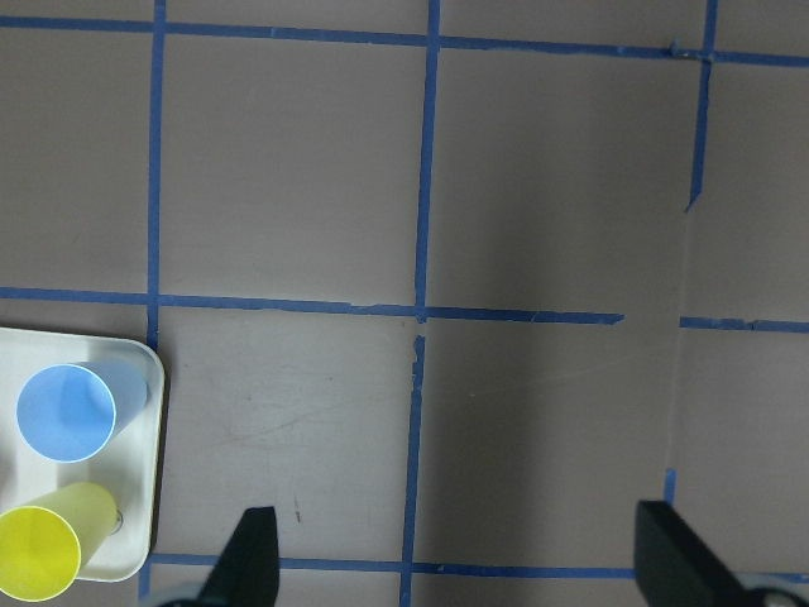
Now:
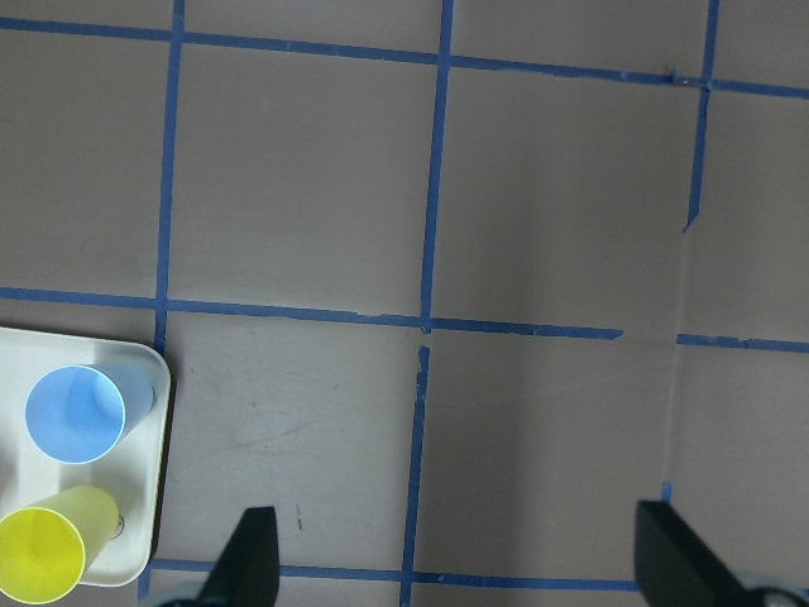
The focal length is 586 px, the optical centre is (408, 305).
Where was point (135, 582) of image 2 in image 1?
[135, 577]
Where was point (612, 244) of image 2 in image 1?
[611, 227]
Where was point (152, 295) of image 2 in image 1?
[143, 290]
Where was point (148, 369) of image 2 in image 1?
[141, 365]
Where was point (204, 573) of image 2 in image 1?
[204, 570]
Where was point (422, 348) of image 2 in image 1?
[418, 337]
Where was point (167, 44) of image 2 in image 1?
[150, 36]
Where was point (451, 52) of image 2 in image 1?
[441, 33]
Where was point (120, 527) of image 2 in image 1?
[119, 523]
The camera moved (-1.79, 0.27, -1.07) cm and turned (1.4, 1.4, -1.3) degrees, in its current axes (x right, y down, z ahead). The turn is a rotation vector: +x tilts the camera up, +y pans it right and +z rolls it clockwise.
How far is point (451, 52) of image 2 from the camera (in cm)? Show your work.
Same point in image 1: (441, 33)
Lens distortion: small
With the camera's turn undone = (441, 33) rotated by (-1.4, -1.4, 1.3) degrees = (432, 51)
Parallax in x = 432 − 451 = -19 px
Pixels from centre = 432 − 408 = 24 px
Depth = (focal length × move right − pixels from centre × move ahead) ÷ parallax = (586 × (-1.79) − 24 × (-1.07)) ÷ (-19) = (-1048.94 − (-25.68)) ÷ (-19) = -1023.26 ÷ (-19) = 53.9 cm
